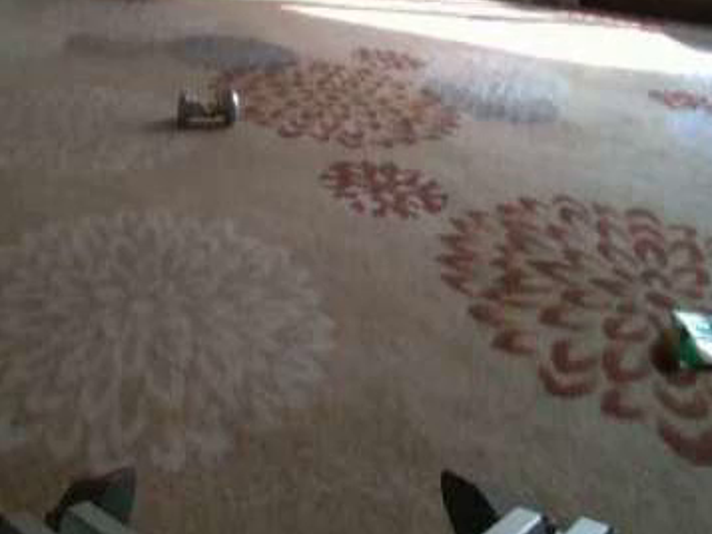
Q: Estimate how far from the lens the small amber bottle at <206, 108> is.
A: 1.20 metres
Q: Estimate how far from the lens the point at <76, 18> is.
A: 1.88 metres
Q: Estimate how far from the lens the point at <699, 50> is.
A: 2.57 metres
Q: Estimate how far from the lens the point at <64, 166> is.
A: 0.98 metres
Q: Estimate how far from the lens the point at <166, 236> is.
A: 0.84 metres
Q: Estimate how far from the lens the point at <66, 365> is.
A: 0.60 metres
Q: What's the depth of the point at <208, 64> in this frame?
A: 1.60 metres
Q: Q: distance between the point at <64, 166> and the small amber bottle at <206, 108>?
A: 0.31 metres
